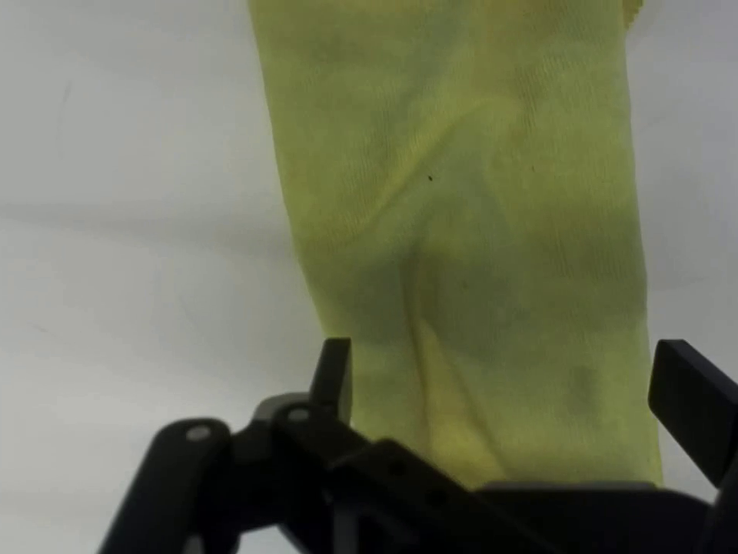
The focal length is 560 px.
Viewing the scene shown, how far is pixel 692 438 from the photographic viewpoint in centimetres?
13.5

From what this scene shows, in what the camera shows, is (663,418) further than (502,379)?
No

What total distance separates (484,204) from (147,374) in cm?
14.8

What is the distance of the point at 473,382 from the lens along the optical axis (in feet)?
0.705

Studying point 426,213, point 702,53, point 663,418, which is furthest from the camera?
point 702,53

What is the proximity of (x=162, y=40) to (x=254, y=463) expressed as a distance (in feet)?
0.626

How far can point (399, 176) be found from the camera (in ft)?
0.705

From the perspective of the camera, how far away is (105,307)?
9.00 inches

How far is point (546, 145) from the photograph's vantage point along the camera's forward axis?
0.698 feet

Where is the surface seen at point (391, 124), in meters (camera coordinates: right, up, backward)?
(0.009, 0.059, -0.216)

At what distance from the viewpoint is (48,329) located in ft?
0.749

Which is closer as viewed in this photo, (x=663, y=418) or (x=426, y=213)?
(x=663, y=418)

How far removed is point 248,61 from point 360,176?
6.9 centimetres

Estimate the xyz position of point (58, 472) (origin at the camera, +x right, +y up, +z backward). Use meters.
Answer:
(-0.120, -0.076, -0.226)

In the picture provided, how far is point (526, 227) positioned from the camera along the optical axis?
21.3 cm

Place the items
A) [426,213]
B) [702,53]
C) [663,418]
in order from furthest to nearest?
[702,53]
[426,213]
[663,418]

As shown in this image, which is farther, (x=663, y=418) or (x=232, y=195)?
(x=232, y=195)

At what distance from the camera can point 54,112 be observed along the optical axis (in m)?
0.233

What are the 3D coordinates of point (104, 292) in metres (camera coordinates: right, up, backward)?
(-0.104, -0.006, -0.229)

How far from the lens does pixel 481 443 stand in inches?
8.49

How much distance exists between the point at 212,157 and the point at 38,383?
111mm

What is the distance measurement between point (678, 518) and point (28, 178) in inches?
9.70

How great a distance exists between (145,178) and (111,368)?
76 millimetres
